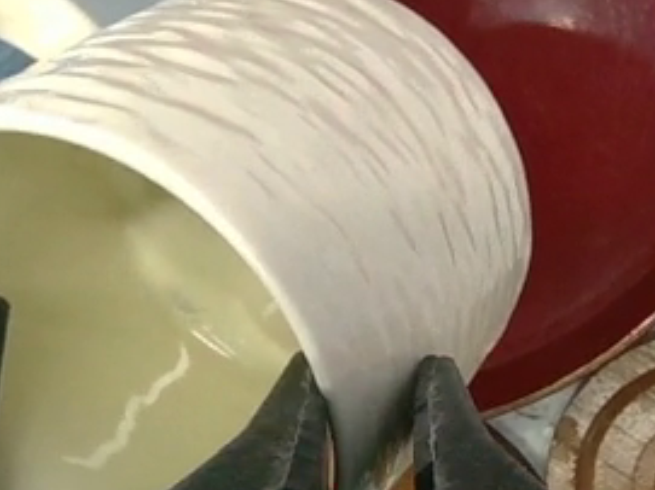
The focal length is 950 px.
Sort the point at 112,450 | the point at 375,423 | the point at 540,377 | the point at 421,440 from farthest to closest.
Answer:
the point at 540,377 → the point at 112,450 → the point at 375,423 → the point at 421,440

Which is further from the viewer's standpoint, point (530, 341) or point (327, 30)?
point (530, 341)

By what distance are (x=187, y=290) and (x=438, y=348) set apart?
0.209 feet

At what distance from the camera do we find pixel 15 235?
0.581ft

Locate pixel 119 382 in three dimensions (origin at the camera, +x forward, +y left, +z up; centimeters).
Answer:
(19.0, 4.0, -2.7)

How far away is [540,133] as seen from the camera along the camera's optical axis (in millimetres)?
289

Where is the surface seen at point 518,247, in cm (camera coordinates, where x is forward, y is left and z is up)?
(17.8, -3.7, 0.0)

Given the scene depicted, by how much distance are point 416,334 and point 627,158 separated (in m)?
0.16

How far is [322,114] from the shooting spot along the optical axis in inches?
5.56

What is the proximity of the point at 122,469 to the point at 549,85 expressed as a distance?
0.17m

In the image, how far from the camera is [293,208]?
12.7 cm

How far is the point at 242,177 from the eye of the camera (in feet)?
0.41

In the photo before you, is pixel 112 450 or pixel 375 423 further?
pixel 112 450

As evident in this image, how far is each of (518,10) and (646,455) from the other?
0.14m

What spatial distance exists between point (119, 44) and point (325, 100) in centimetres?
3.2

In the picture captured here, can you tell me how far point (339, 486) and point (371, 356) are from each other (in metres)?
0.02

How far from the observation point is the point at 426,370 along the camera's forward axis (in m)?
0.14

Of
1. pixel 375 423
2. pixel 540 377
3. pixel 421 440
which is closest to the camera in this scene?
pixel 421 440

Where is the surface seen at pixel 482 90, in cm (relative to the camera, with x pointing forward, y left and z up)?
(17.2, -2.9, 2.8)

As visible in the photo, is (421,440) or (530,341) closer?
(421,440)

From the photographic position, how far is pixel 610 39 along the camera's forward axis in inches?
10.85

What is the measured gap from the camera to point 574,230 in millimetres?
289

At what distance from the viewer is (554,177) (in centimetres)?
28.9
